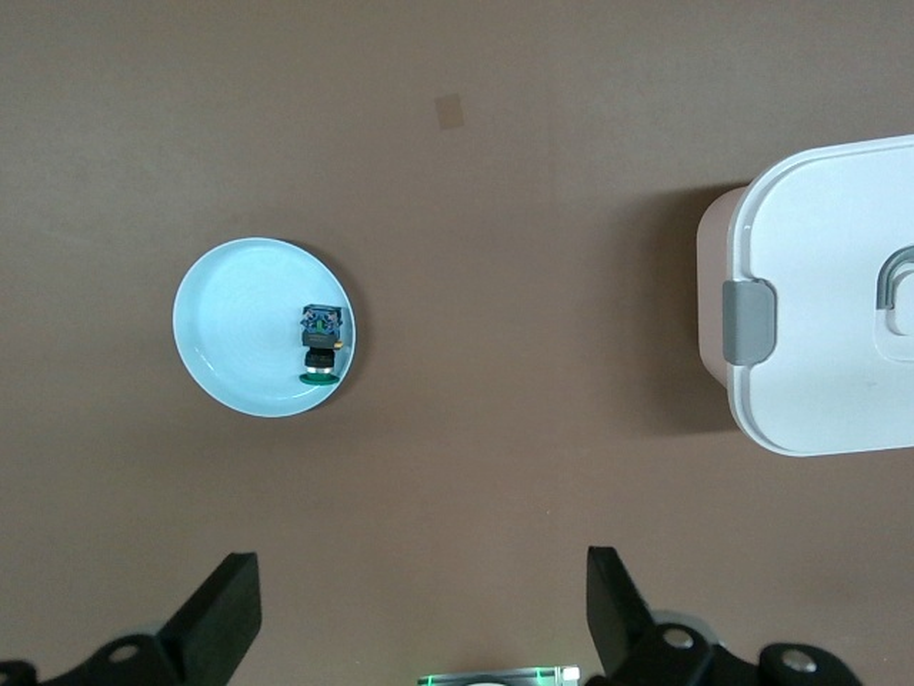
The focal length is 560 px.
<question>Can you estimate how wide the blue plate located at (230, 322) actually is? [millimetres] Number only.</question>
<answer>184</answer>
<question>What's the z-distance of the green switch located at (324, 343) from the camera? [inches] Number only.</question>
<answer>21</answer>
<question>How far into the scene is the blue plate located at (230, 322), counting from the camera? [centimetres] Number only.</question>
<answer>57</answer>
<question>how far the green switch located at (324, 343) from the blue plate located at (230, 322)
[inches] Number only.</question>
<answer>4</answer>
